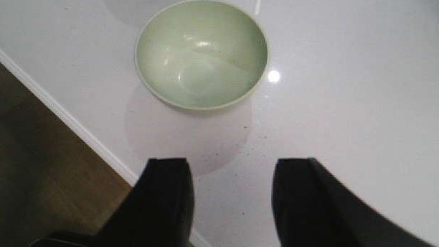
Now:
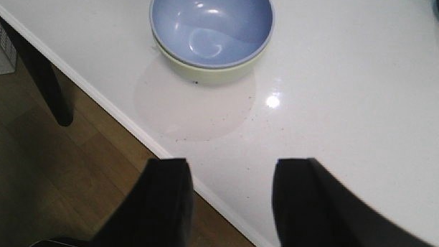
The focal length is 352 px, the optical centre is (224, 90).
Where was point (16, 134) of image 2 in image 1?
[12, 126]
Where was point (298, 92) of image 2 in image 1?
[298, 118]
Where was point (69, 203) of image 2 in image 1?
[69, 196]
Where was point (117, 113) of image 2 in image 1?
[99, 149]
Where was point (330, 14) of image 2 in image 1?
[335, 21]
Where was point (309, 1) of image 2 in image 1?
[312, 6]
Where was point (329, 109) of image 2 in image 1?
[333, 139]
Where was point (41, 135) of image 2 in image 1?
[37, 127]
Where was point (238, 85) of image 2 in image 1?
[233, 112]
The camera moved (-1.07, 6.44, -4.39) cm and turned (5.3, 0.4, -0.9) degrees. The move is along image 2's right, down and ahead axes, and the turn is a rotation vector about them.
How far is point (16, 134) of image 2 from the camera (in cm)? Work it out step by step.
Match in image 1: (12, 126)
Lens distortion: small
With the camera's turn undone = (12, 126) rotated by (-5.3, -0.4, 0.9) degrees = (5, 156)
Disparity in y = 156 - 134 = 22 px
Pixels from centre = 156 - 90 = 66 px
Depth = (focal length × move down - pixels from centre × move ahead) / disparity = (352 × 6.44 - 66 × (-4.39)) / 22 = (2266.88 - (-289.74)) / 22 = 2556.62 / 22 = 116.2 cm
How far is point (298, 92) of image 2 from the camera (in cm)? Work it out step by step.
Match in image 1: (298, 118)
Lens distortion: small
With the camera's turn undone = (298, 118) rotated by (-5.3, -0.4, 0.9) degrees = (296, 152)
Disparity in y = 152 - 92 = 60 px
Pixels from centre = 152 - 90 = 62 px
Depth = (focal length × move down - pixels from centre × move ahead) / disparity = (352 × 6.44 - 62 × (-4.39)) / 60 = (2266.88 - (-272.18)) / 60 = 2539.06 / 60 = 42.3 cm
